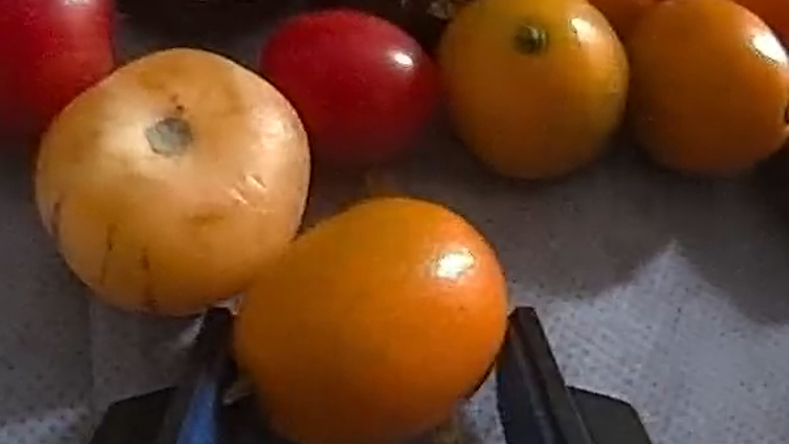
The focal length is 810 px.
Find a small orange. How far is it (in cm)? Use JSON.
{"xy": [368, 333], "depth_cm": 10.0}
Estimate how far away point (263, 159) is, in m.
0.12
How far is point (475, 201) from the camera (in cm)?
15.2
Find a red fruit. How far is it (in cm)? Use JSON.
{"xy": [12, 37], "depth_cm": 12.2}
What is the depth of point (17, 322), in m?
0.12
